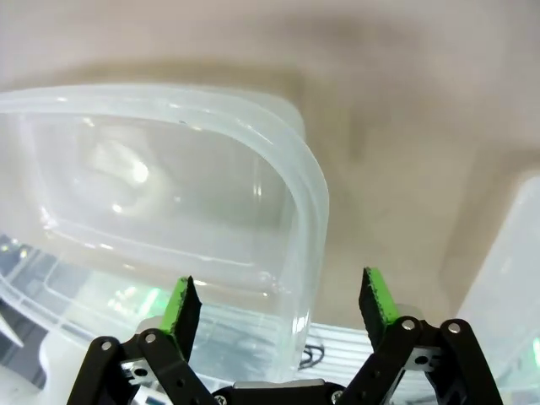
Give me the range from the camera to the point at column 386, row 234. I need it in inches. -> 7.8 in
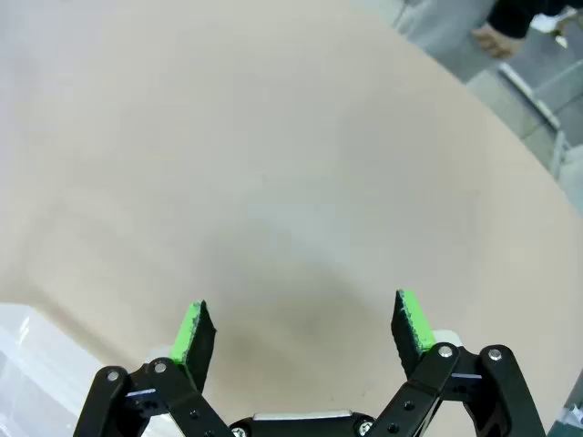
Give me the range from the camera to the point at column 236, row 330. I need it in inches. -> 9.2 in
